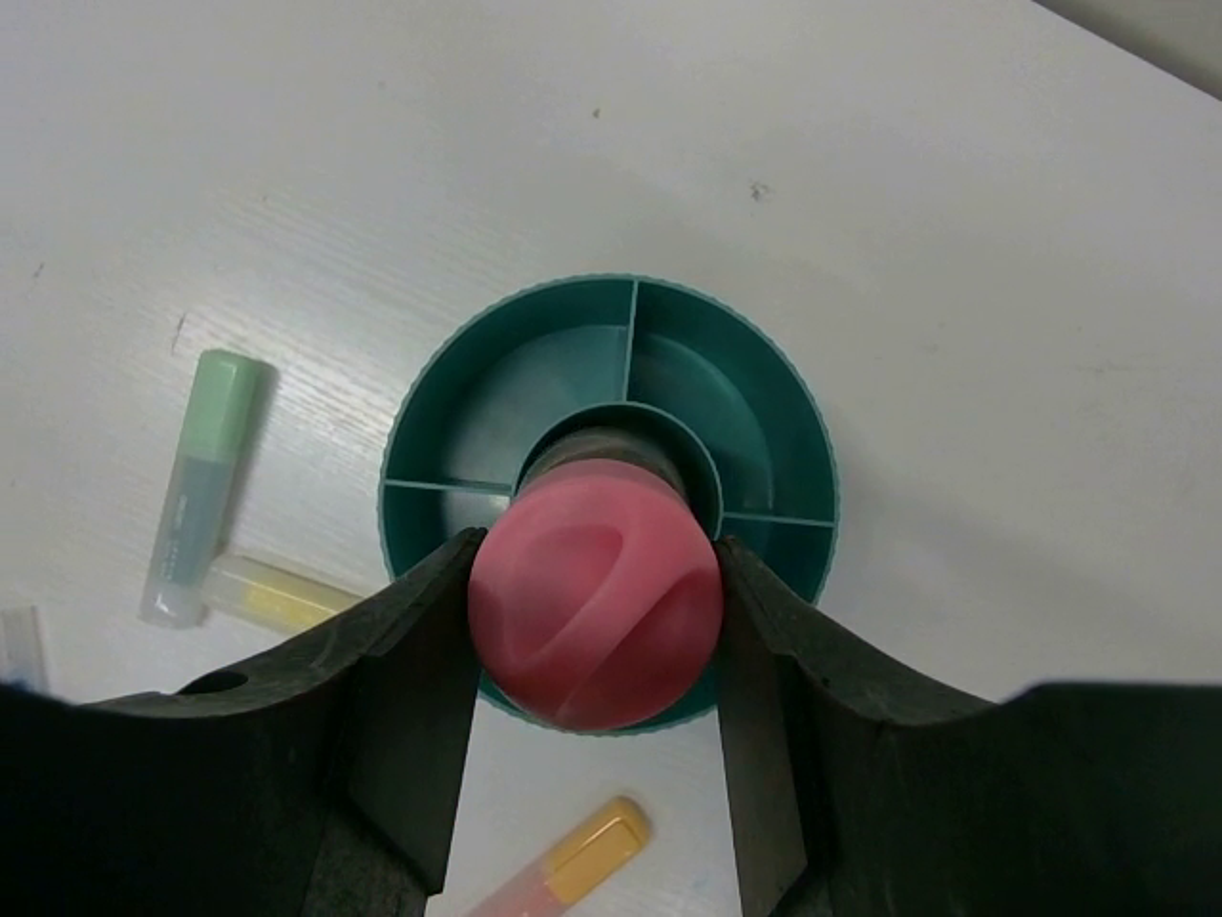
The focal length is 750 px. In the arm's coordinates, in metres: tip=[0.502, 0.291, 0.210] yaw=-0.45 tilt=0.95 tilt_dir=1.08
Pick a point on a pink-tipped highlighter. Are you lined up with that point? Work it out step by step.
Pink-tipped highlighter: at (596, 577)
Spot straight below the gripper: (598, 549)
Error right in the picture ≈ -0.001 m
Error up in the picture ≈ -0.003 m
Picture right, in the arm's axes = (cos(yaw), sin(yaw)) = (cos(-0.45), sin(-0.45)) = (0.900, -0.435)
Picture up, in the arm's axes = (-sin(yaw), cos(yaw)) = (0.435, 0.900)
Move = error right × picture right + error up × picture up = -0.001 × (0.900, -0.435) + (-0.003) × (0.435, 0.900) = (-0.002, -0.002) m
New position = tip + move = (0.502, 0.291) + (-0.002, -0.002) = (0.500, 0.289) m
Distance to move = √((-0.002)² + (-0.002)²) = 0.003 m
Lined up (within 0.02 m)? 0.003 < 0.02, so yes
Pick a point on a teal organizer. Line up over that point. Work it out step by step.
Teal organizer: at (749, 402)
Spot straight below the gripper: (598, 549)
Error right in the picture ≈ 0.059 m
Error up in the picture ≈ 0.048 m
Picture right, in the arm's axes = (cos(yaw), sin(yaw)) = (cos(-0.45), sin(-0.45)) = (0.900, -0.435)
Picture up, in the arm's axes = (-sin(yaw), cos(yaw)) = (0.435, 0.900)
Move = error right × picture right + error up × picture up = 0.059 × (0.900, -0.435) + 0.048 × (0.435, 0.900) = (0.074, 0.018) m
New position = tip + move = (0.502, 0.291) + (0.074, 0.018) = (0.576, 0.309) m
Distance to move = √(0.074² + 0.018²) = 0.076 m
Already lined up (within 0.02 m)? 0.076 ≥ 0.02, so no
